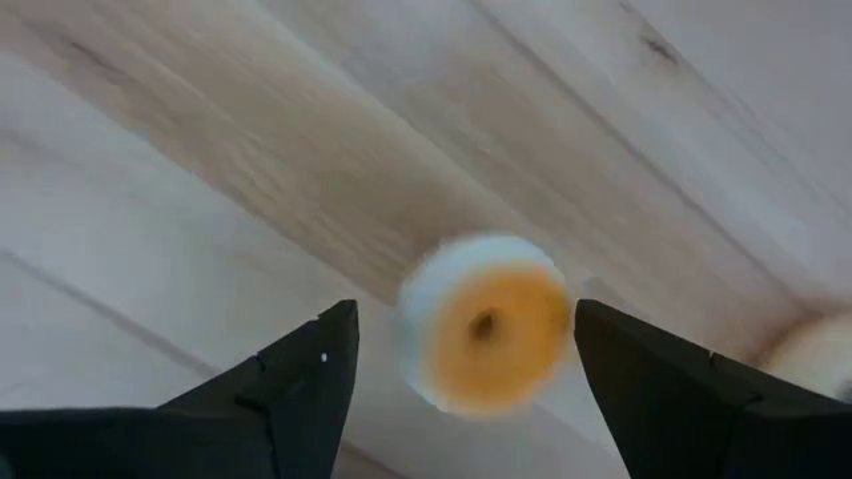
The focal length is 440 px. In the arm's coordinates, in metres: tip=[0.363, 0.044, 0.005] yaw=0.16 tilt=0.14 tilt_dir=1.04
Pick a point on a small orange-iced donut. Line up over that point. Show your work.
Small orange-iced donut: pixel (486, 323)
Spot straight below the gripper: (467, 312)
Error right in the picture ≈ 0.005 m
Error up in the picture ≈ -0.005 m
Picture right, in the arm's axes = (cos(yaw), sin(yaw)) = (cos(0.16), sin(0.16)) = (0.987, 0.159)
Picture up, in the arm's axes = (-sin(yaw), cos(yaw)) = (-0.159, 0.987)
Move = error right · picture right + error up · picture up = 0.005 · (0.987, 0.159) + (-0.005) · (-0.159, 0.987) = (0.006, -0.004) m
Goal = tip + move = (0.363, 0.044) + (0.006, -0.004) = (0.369, 0.040) m
Distance to move = √(0.006² + (-0.004)²) = 0.007 m
Lined up before moving (within 0.02 m)? 0.007 < 0.02, so yes
